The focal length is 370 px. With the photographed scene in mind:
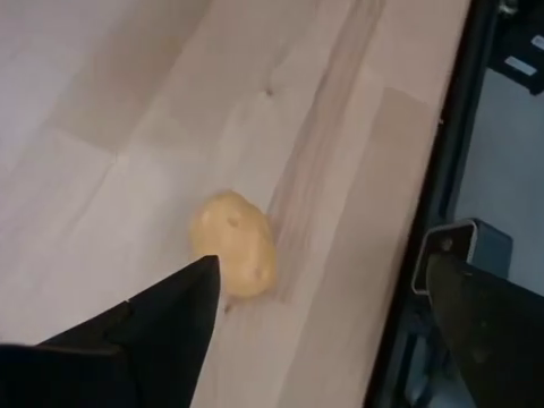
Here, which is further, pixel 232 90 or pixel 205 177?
pixel 232 90

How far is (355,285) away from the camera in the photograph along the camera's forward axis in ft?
0.766

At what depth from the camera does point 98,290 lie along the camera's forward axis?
199mm

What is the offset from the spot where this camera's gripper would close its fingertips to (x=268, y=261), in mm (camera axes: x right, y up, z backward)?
(-15, -10, -85)

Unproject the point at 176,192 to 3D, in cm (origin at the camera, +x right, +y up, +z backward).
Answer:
(-5.7, 0.7, -22.3)

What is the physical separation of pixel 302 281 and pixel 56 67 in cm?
20.0

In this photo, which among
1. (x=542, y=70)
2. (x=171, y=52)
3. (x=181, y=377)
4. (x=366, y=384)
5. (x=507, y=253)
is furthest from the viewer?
(x=542, y=70)

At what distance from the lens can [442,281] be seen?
3.46 inches

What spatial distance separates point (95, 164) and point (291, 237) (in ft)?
0.408

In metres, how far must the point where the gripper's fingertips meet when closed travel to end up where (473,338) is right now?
0.046

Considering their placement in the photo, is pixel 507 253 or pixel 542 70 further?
pixel 542 70

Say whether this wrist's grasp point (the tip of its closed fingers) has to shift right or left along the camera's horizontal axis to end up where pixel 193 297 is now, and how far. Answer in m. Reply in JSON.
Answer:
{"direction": "left", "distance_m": 0.031}

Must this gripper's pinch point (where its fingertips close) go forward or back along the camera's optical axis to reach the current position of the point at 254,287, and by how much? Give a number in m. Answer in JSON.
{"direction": "forward", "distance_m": 0.086}

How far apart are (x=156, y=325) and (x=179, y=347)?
1.3cm

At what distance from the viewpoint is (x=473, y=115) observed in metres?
0.286

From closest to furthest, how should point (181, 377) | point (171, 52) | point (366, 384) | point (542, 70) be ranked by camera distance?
1. point (181, 377)
2. point (366, 384)
3. point (171, 52)
4. point (542, 70)

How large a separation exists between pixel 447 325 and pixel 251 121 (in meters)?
0.191

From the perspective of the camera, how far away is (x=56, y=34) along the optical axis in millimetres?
233

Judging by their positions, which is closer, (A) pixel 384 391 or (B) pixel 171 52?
(A) pixel 384 391

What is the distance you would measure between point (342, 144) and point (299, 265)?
9.2 cm

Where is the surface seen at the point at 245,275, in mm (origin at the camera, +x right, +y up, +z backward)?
(-14, -37, -190)

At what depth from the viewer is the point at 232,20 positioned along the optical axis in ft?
0.869

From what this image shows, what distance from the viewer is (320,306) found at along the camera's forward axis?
0.736ft

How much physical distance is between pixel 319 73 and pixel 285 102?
38mm

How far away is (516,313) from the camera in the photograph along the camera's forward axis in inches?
2.67

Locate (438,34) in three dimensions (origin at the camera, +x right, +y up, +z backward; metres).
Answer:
(0.142, 0.145, -0.309)

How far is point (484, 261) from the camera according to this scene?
7.56 inches
